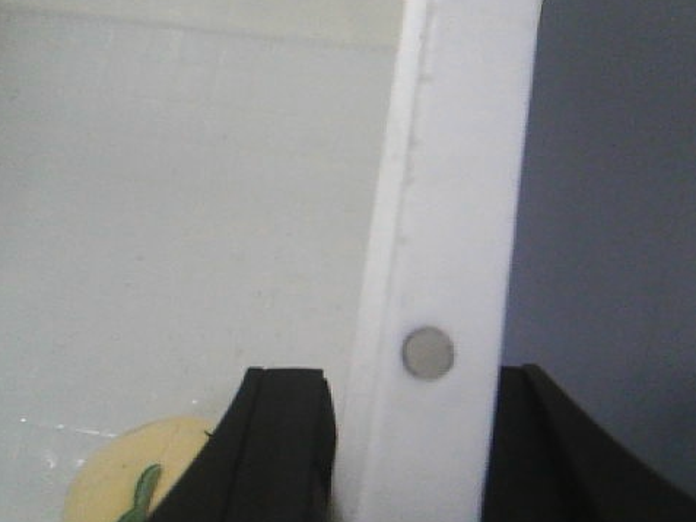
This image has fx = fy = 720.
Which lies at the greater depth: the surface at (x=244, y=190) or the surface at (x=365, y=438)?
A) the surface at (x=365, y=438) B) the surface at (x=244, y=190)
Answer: B
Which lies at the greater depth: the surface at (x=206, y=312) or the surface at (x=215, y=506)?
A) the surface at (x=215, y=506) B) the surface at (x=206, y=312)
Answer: B
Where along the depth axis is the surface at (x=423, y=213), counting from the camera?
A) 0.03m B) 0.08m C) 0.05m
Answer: B
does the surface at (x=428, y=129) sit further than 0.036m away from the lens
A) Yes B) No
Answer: A
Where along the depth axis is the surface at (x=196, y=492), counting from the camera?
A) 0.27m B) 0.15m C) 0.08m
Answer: C
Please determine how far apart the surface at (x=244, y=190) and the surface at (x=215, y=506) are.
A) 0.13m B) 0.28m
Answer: B
